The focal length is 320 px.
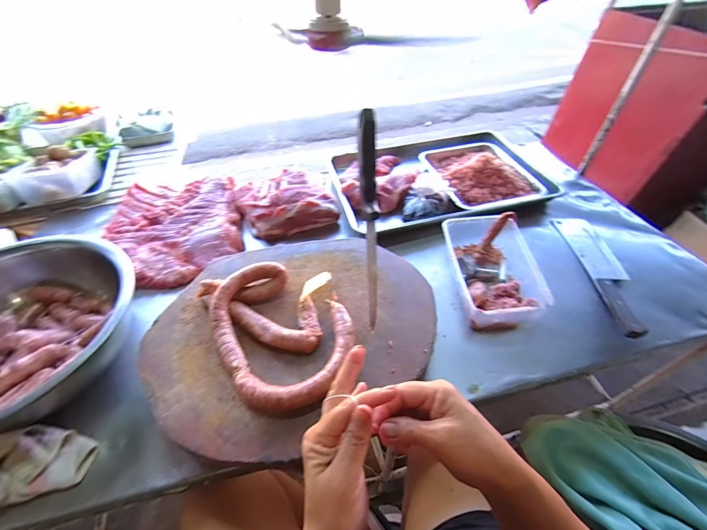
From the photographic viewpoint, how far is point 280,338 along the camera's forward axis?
48.4 cm

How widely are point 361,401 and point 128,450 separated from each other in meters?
0.44

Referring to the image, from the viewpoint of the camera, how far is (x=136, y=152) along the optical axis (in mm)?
1068

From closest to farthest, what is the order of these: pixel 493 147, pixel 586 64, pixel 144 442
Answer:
1. pixel 144 442
2. pixel 493 147
3. pixel 586 64

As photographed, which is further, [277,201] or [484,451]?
[277,201]

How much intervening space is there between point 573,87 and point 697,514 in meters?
1.83

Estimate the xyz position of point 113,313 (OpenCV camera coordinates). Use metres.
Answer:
(-0.390, 0.079, 0.524)

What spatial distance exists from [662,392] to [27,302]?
1.91 meters

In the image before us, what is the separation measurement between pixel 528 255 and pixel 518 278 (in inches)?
2.07

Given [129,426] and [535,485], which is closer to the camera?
[535,485]

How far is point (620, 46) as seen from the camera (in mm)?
1289

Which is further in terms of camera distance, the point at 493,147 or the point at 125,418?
the point at 493,147

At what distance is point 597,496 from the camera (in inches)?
19.62

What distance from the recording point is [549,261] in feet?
2.38

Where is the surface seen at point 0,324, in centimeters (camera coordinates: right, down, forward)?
(-60.9, 10.3, 55.7)

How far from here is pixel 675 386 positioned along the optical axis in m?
1.19

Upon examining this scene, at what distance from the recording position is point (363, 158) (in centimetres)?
40.9

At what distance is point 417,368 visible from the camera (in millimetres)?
474

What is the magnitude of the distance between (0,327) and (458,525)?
801mm

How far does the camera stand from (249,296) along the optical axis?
54.1 cm

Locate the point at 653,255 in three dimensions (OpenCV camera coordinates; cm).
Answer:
(71.1, -2.2, 76.4)

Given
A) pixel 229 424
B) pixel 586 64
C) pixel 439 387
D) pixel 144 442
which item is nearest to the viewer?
pixel 439 387

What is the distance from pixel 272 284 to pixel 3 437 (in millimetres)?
422
